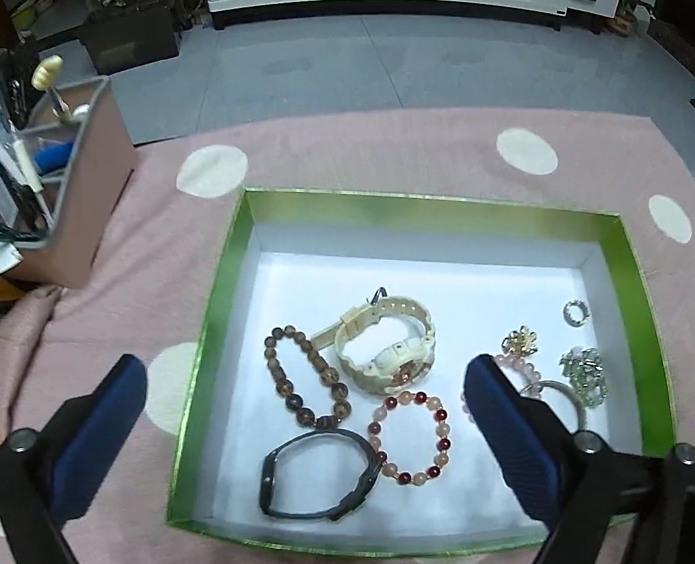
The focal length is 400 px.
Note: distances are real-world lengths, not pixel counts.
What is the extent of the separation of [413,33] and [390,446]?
1.607 metres

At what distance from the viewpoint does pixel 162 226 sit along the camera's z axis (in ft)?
1.044

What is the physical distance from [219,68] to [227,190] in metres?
1.161

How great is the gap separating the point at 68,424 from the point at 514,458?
0.102 meters

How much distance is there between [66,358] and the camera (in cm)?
25.3

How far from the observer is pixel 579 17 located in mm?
1595

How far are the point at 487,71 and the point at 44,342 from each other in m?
1.515

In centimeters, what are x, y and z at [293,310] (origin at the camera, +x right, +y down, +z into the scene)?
(-3.8, 2.0, 28.3)

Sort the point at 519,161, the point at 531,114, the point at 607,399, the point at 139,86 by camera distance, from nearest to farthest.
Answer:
the point at 607,399 < the point at 519,161 < the point at 531,114 < the point at 139,86

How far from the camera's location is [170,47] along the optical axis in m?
1.245

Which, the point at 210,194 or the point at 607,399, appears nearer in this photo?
the point at 607,399

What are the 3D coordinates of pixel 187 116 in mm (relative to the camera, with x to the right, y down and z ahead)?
(-482, -503, 1085)

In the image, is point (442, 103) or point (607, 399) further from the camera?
point (442, 103)

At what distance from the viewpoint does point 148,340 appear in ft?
0.878

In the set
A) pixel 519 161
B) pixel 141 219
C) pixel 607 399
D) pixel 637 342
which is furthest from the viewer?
pixel 519 161

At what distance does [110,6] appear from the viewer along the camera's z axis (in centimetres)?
115.9

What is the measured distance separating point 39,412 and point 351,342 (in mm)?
244

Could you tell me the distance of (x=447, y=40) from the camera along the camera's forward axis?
4.503 ft

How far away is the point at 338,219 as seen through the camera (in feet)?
0.878

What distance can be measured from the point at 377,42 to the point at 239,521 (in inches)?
60.88

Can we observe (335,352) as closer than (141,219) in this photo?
Yes

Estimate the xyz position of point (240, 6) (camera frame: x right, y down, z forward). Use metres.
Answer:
(-0.408, -1.100, 1.300)

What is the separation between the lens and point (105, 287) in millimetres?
287
